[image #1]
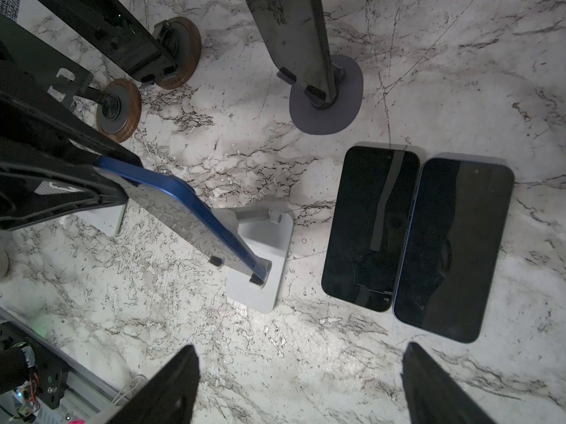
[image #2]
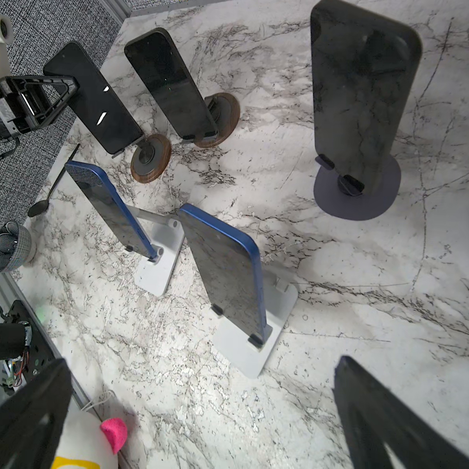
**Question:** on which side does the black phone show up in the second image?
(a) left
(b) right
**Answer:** (a) left

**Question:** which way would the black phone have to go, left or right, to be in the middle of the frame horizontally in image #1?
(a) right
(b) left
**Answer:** (b) left

